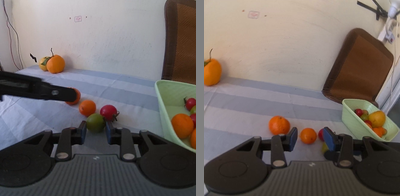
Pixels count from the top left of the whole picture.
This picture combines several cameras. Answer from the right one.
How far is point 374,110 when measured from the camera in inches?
13.45

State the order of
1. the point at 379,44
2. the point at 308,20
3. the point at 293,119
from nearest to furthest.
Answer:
the point at 293,119 → the point at 308,20 → the point at 379,44

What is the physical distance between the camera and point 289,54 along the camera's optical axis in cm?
35.9

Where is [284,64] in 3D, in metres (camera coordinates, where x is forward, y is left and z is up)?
(0.374, 0.062, 0.116)

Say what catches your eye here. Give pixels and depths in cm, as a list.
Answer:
- basin (351, 120): 25.9 cm
- brown cushion (359, 65): 41.5 cm

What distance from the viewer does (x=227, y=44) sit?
0.279 m

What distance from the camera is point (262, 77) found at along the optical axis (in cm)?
37.9

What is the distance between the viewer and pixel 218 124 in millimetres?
166

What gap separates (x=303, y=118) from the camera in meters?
0.262

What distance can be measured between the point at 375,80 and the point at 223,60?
2.250 ft

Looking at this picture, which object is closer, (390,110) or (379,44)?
(379,44)

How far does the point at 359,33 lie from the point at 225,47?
471 millimetres

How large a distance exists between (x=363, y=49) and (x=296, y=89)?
0.309 metres

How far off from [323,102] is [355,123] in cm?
14.8

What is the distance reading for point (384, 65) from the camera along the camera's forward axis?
442mm

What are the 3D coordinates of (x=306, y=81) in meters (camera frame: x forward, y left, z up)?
(0.432, -0.018, 0.066)

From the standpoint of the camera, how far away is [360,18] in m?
0.313

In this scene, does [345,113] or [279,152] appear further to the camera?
[345,113]
